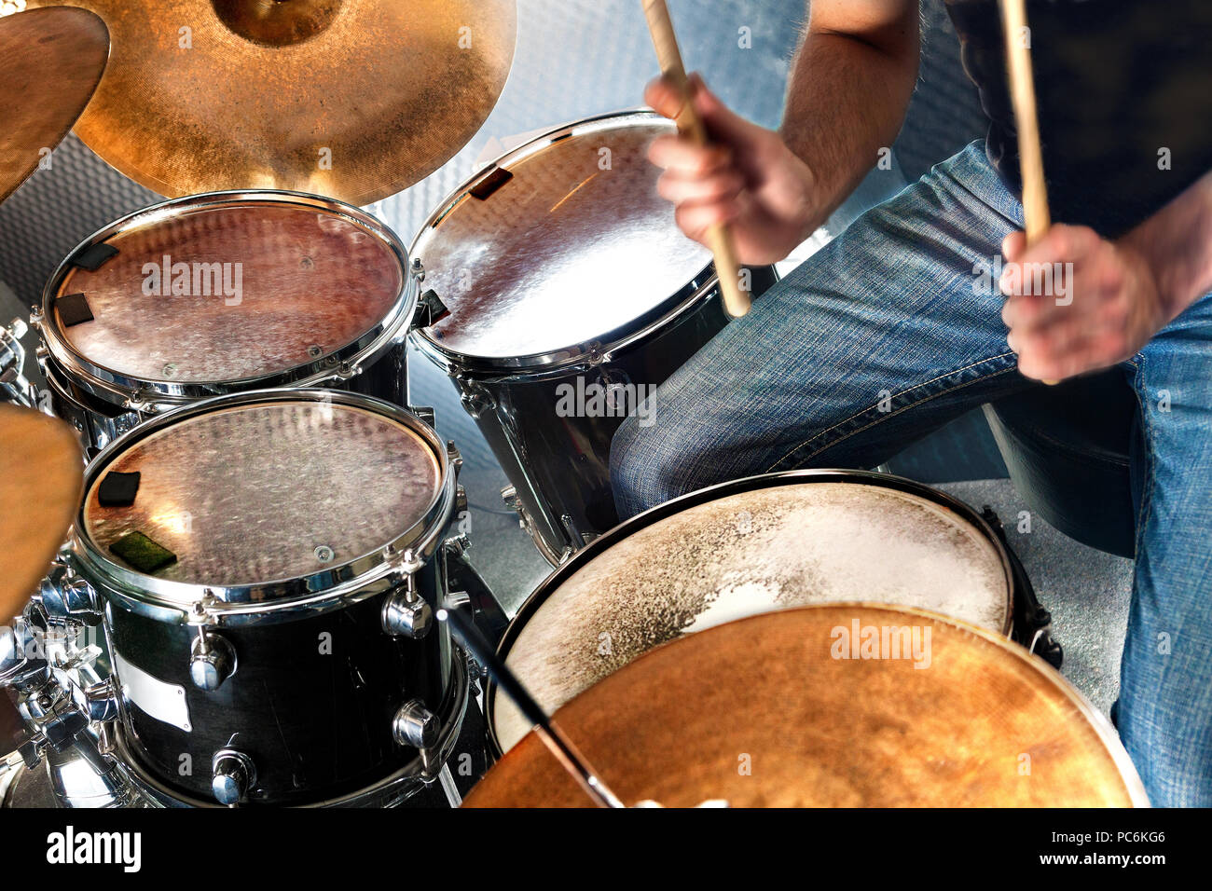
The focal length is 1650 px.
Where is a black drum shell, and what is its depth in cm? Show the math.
Position in the image: (287, 700)
Opposite edges: (122, 714), (449, 682)
Span in pixels = sqrt((449 - 122)^2 + (714 - 682)^2) = 329 px
Actual span: about 25.0 cm
Distance = focal length * actual span / span in pixels = 1650 * 25.0 / 329 = 125.4 cm
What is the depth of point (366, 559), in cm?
120.4
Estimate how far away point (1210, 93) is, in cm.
125.3
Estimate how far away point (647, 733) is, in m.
0.913
